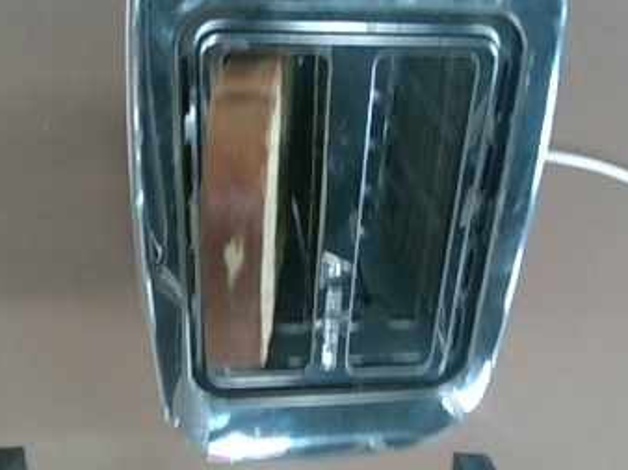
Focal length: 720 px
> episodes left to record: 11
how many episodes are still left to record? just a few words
11 episodes
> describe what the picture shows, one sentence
A shiny metal toaster seen from above on a brown surface, with a slice of bread in its left slot and the right slot empty.
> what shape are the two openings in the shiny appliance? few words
long rounded rectangles
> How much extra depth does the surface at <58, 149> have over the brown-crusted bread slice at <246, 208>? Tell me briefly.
21.6 centimetres more distance.
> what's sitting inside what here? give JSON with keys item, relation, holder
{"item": "bread slice", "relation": "in", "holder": "left slot of the toaster"}
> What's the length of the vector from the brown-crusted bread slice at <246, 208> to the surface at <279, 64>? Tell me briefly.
Looks like 5.7 centimetres.
